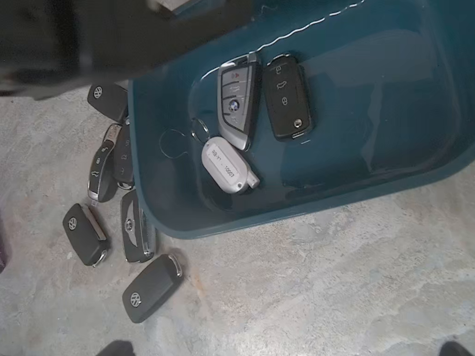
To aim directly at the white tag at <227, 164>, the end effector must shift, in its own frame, down.
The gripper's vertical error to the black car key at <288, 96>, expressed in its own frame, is 1.0 in up.
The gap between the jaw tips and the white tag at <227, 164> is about 7.5 in.
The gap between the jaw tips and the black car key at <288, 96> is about 7.4 in.
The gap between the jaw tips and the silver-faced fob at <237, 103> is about 8.3 in.
